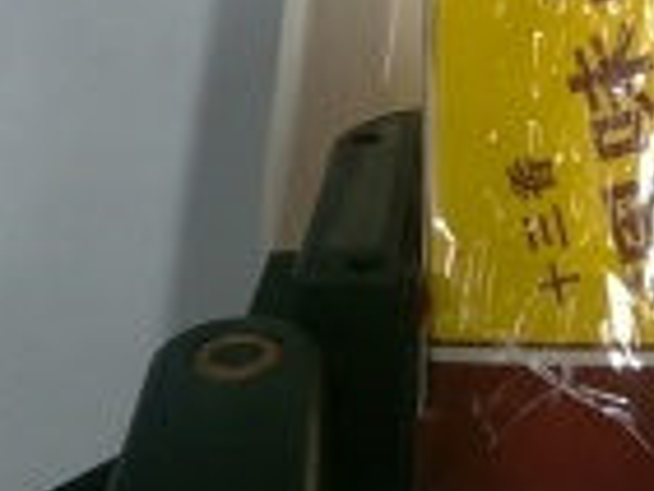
Question: Which is closer: point (132, 284), point (568, 104)?
Answer: point (568, 104)

Question: Please report the distance between the lens and point (517, 372). Measure in centimeters. No need to be exact.
Answer: approximately 8 centimeters

Question: Can you estimate how far point (517, 372) is from point (248, 456)? Measure in centimeters. No need to be exact.
Answer: approximately 3 centimeters

Question: Could you estimate how far point (554, 118) is from the camera? Measure in centimeters. No need to be exact.
Answer: approximately 8 centimeters

Question: Under 4 centimeters from the camera, point (433, 446)?
Answer: no

Question: How far is point (248, 456) from where the picture was taken? Measure in centimeters. No need to be exact.
Answer: approximately 6 centimeters

Question: Tell me the distance between the camera and point (257, 391). Measure in centimeters. No need to be exact.
Answer: approximately 7 centimeters

